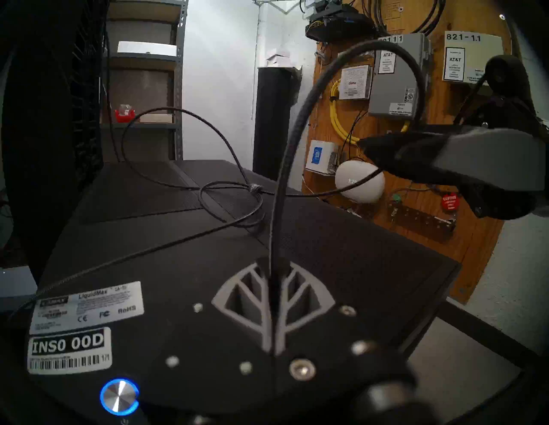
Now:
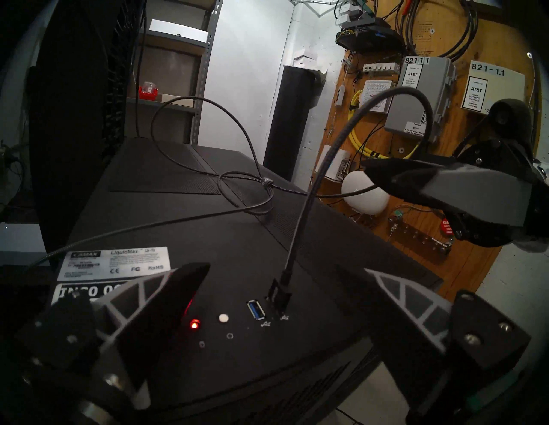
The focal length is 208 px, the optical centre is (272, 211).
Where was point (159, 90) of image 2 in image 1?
[136, 111]
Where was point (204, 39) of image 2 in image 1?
[174, 53]
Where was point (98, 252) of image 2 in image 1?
[65, 297]
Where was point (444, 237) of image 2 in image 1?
[447, 214]
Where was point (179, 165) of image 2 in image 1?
[159, 183]
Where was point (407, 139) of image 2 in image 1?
[393, 121]
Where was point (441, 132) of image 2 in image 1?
[426, 109]
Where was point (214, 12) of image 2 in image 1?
[179, 25]
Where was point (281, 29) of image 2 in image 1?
[250, 32]
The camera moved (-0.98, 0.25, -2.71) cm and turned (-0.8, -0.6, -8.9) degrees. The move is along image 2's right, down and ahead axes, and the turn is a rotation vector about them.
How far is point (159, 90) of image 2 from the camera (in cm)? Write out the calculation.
Match in image 1: (136, 111)
Lens distortion: too large to triangulate
Depth by eye ~ 129.1 cm
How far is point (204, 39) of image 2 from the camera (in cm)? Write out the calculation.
Match in image 1: (174, 53)
Lens distortion: too large to triangulate
Depth by eye ~ 105.8 cm
